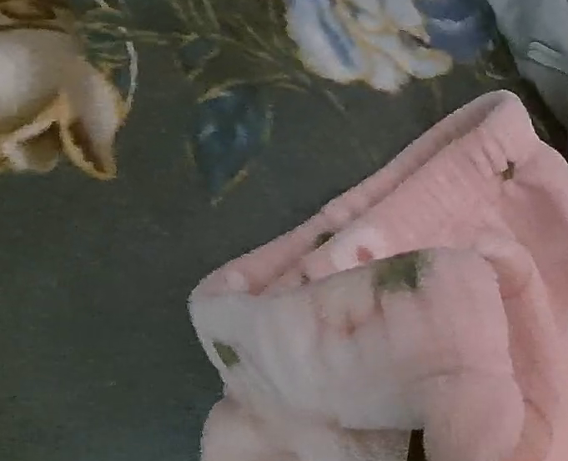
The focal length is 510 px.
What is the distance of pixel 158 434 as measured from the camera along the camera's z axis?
7.47 inches

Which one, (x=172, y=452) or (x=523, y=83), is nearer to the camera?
(x=172, y=452)

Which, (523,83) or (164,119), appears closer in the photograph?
(164,119)

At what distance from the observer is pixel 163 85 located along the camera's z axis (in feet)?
0.72

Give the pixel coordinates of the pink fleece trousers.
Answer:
(517, 313)

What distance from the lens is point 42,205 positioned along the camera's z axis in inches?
7.52

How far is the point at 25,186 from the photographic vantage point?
0.19 m

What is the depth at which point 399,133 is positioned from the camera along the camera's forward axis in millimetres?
263

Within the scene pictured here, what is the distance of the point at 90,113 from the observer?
0.673 ft

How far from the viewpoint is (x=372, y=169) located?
0.25 meters

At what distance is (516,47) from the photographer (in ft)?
0.95

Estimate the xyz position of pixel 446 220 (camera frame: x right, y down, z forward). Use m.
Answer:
(0.075, -0.005, 0.229)

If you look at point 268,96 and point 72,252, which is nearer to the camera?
point 72,252

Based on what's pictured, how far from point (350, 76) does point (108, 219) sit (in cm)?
14.1

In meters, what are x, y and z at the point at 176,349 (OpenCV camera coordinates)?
(-0.045, 0.046, 0.200)

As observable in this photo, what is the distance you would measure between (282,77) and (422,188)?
8.8 centimetres

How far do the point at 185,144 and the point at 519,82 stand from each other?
0.22 m
